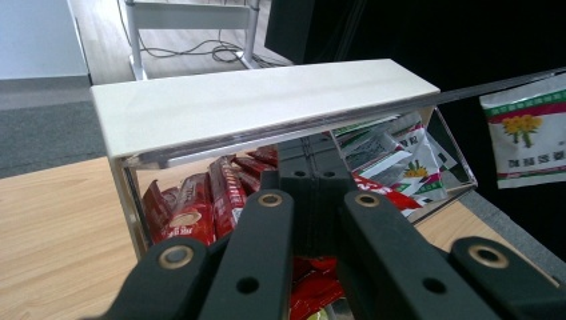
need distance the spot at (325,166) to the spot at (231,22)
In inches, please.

77.5 inches

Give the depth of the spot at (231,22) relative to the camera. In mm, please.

1827 millimetres

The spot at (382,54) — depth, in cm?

137.1 centimetres

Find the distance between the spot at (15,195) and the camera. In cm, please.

37.0 centimetres

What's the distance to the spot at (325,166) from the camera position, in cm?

9.8 centimetres

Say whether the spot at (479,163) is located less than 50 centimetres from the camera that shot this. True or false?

false

